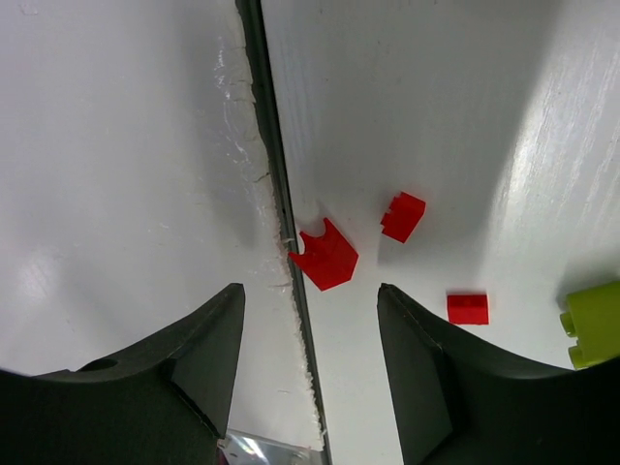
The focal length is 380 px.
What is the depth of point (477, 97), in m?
0.11
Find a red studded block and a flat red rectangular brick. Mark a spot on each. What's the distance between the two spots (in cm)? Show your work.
Red studded block: at (404, 216), depth ≈ 13.7 cm
Flat red rectangular brick: at (467, 308), depth ≈ 15.5 cm
Gap in the image plane ≈ 4.7 cm
Depth gap = 15.5 − 13.7 = 1.8 cm
Distance = √(gap in the image plane² + depth gap²) = √(4.7² + 1.8²) = 5.0 cm
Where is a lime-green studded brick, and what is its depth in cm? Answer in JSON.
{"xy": [593, 325], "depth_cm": 13.0}
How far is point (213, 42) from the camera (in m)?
0.12
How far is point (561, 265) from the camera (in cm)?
13.7
